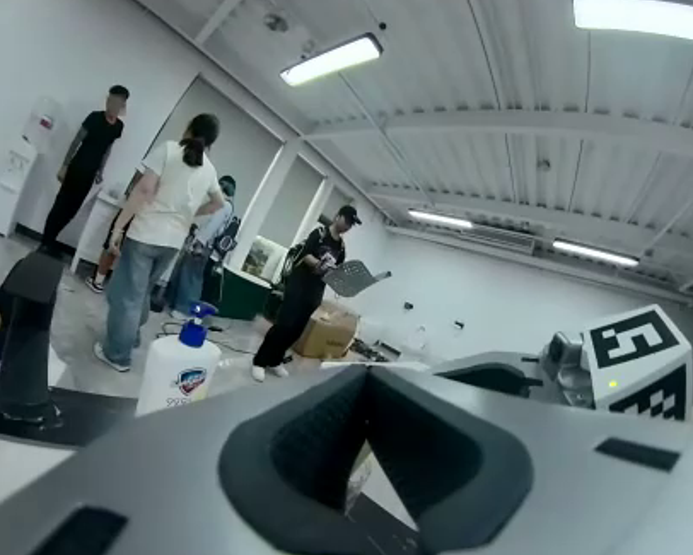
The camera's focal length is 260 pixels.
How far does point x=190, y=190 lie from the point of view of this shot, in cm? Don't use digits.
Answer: One hundred twenty-nine centimetres
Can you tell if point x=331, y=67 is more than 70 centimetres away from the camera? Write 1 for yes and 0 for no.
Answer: 1
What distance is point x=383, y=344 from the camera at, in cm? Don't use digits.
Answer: Four hundred eighty-nine centimetres
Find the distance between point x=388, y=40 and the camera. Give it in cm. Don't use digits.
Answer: One hundred fifty-three centimetres
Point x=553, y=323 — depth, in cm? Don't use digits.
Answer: Three hundred thirty-seven centimetres
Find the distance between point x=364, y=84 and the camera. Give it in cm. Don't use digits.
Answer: Two hundred eighteen centimetres
